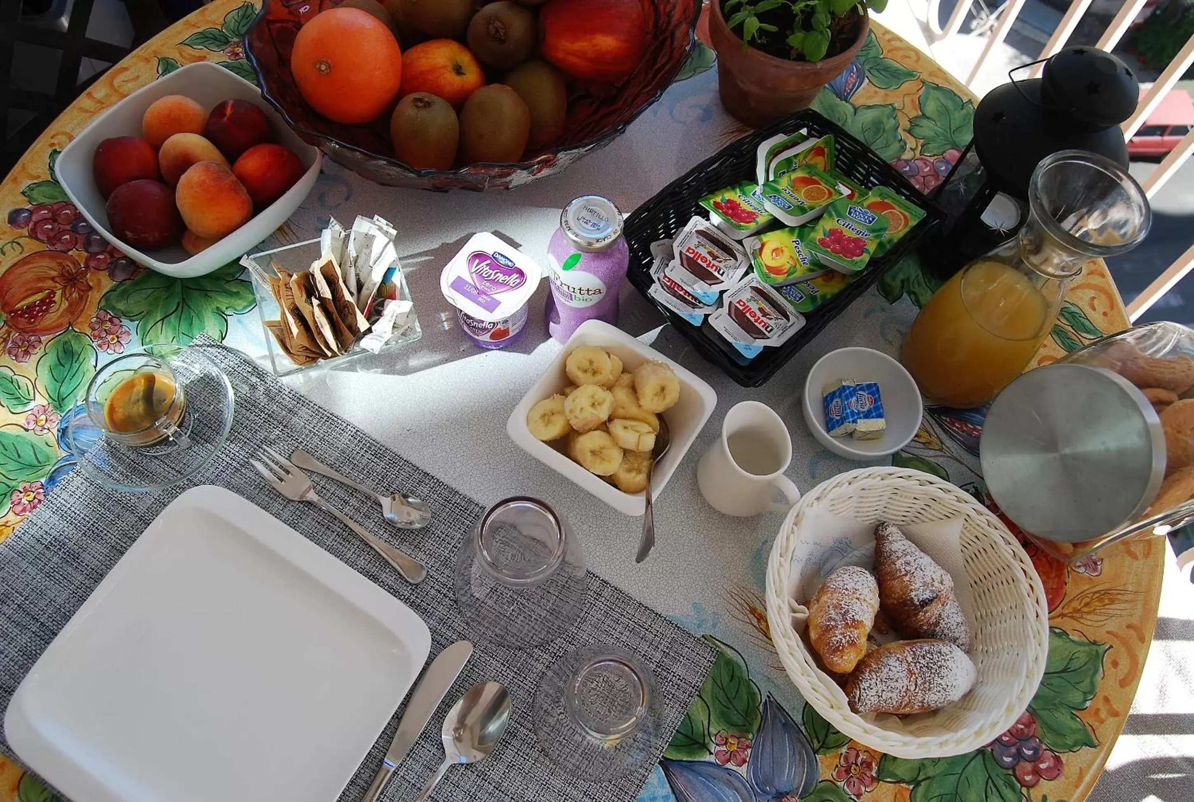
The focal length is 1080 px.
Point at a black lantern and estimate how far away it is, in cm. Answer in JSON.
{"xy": [1022, 142], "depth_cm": 76.8}
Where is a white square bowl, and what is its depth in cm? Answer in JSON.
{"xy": [128, 123], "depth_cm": 83.4}
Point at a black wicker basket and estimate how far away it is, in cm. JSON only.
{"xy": [738, 171], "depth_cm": 86.2}
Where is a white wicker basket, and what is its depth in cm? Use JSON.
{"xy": [993, 613], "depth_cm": 72.0}
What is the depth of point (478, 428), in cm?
80.6
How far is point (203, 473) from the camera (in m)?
0.766
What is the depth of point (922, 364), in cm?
82.4
